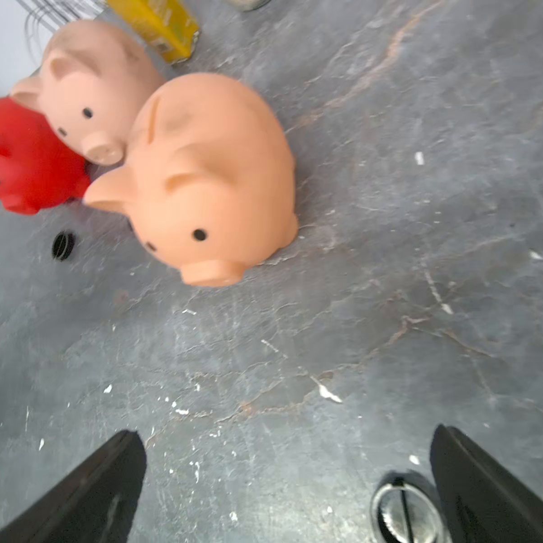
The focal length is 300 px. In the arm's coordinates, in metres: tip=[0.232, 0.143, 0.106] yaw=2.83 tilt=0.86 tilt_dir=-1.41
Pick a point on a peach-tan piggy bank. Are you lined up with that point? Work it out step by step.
Peach-tan piggy bank: at (203, 183)
Spot straight below the gripper: (367, 407)
Error right in the picture ≈ -0.048 m
Error up in the picture ≈ 0.100 m
Picture right, in the arm's axes = (cos(yaw), sin(yaw)) = (cos(2.83), sin(2.83)) = (-0.952, 0.307)
Picture up, in the arm's axes = (-sin(yaw), cos(yaw)) = (-0.307, -0.952)
Move = error right × picture right + error up × picture up = -0.048 × (-0.952, 0.307) + 0.100 × (-0.307, -0.952) = (0.015, -0.110) m
New position = tip + move = (0.232, 0.143) + (0.015, -0.110) = (0.247, 0.033) m
Distance to move = √(0.015² + (-0.110)²) = 0.111 m
Lined up (within 0.02 m)? 0.111 ≥ 0.02, so no
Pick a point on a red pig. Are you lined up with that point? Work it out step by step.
Red pig: at (20, 163)
Spot straight below the gripper: (367, 407)
Error right in the picture ≈ -0.324 m
Error up in the picture ≈ 0.207 m
Picture right, in the arm's axes = (cos(yaw), sin(yaw)) = (cos(2.83), sin(2.83)) = (-0.952, 0.307)
Picture up, in the arm's axes = (-sin(yaw), cos(yaw)) = (-0.307, -0.952)
Move = error right × picture right + error up × picture up = -0.324 × (-0.952, 0.307) + 0.207 × (-0.307, -0.952) = (0.245, -0.297) m
New position = tip + move = (0.232, 0.143) + (0.245, -0.297) = (0.477, -0.154) m
Distance to move = √(0.245² + (-0.297)²) = 0.385 m
Lined up (within 0.02 m)? 0.385 ≥ 0.02, so no
